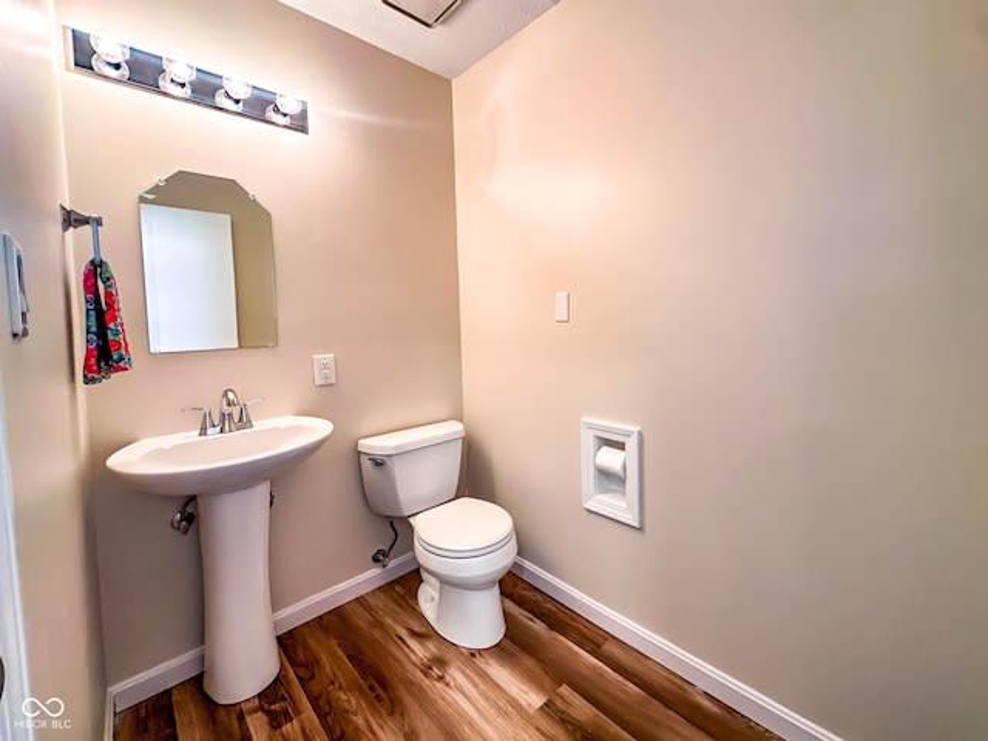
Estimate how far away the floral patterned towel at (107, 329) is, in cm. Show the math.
Edges: (102, 259), (102, 381)
True size ≈ 31.8 cm
Size in pixels = 381 - 259 = 122 px
Focal length ≈ 430 px
Depth = focal length · true size / size in pixels = 430 · 31.8 / 122 = 112.1 cm
